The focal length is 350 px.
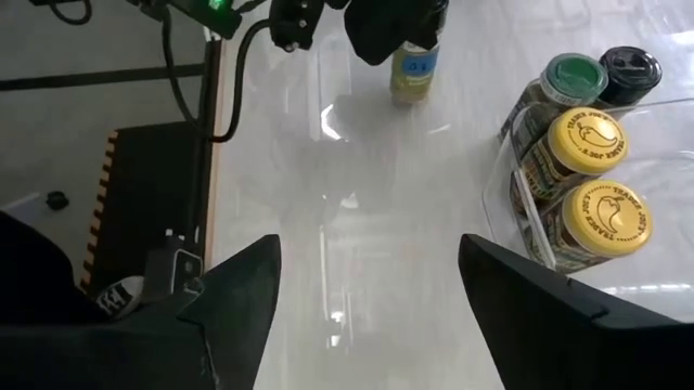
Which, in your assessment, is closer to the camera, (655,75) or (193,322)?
(193,322)

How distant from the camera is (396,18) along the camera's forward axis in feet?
0.721

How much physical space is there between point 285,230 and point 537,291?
292 mm

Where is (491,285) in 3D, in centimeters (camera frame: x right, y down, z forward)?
(3.8, 2.3, 9.0)

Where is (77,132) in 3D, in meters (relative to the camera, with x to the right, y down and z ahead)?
(-1.092, -0.255, 1.436)

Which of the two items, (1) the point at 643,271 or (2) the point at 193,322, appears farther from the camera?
(1) the point at 643,271

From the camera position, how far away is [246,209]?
359mm

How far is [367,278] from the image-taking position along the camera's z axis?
32.5 cm

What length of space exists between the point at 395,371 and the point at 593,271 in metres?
0.199

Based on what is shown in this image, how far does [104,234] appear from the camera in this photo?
123.7 centimetres

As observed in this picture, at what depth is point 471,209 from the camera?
34.6 centimetres

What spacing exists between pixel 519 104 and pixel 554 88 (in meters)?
0.053

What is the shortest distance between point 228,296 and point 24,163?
5.947 feet

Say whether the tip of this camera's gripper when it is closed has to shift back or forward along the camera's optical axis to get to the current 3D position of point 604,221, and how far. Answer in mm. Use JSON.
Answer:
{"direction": "forward", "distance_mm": 109}

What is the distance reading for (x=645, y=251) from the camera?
32.0 centimetres

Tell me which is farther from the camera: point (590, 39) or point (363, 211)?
point (590, 39)

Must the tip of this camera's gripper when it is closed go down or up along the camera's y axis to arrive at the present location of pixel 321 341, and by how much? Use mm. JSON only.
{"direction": "down", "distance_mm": 108}

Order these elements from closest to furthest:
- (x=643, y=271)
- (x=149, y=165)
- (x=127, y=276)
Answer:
(x=643, y=271) → (x=127, y=276) → (x=149, y=165)

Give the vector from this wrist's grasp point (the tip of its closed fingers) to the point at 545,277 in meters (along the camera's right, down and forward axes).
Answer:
(0.034, 0.000, -0.032)

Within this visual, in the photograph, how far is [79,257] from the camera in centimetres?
121.2

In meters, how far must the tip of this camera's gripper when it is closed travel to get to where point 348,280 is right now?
0.224

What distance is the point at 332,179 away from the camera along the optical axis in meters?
0.367

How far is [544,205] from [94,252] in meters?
1.394

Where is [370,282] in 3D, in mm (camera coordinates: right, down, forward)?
(23, 79, 324)

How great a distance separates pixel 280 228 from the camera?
1.145 ft

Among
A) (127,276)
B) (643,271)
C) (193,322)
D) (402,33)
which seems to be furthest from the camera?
(127,276)

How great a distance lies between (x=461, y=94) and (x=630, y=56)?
0.508 feet
